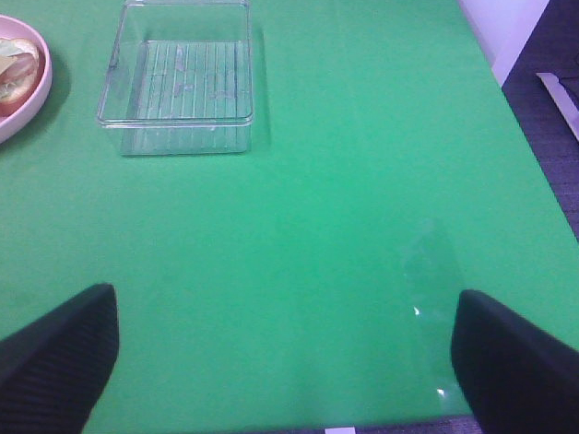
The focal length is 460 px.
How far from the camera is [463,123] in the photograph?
1.538 ft

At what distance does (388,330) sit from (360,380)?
4.3 cm

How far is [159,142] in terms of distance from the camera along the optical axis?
413 mm

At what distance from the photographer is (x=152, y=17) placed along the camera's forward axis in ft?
1.67

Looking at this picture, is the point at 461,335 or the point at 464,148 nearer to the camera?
the point at 461,335

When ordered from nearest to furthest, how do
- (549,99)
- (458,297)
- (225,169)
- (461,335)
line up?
(461,335) < (458,297) < (225,169) < (549,99)

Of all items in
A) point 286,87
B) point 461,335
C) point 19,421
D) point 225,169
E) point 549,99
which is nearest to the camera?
point 19,421

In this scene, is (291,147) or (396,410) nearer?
(396,410)

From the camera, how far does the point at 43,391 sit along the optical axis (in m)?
0.09

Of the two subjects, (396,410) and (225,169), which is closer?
(396,410)

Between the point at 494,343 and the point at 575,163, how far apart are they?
1.28 m

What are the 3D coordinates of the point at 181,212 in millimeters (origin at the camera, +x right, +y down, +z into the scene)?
(-92, -4, 392)

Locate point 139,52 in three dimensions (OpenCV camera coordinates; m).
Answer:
(-0.165, -0.182, 0.505)

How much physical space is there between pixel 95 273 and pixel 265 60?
290mm

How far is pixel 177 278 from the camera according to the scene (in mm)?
359

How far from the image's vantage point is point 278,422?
0.31 m

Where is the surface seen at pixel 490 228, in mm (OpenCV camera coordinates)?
(173, 9, 399)

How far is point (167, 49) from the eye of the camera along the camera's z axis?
1.674ft

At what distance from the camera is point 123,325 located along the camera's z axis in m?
0.34

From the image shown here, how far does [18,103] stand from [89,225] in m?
0.15

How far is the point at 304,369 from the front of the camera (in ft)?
1.07

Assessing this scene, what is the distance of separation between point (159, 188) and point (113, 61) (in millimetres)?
139

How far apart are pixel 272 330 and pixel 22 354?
0.877 feet
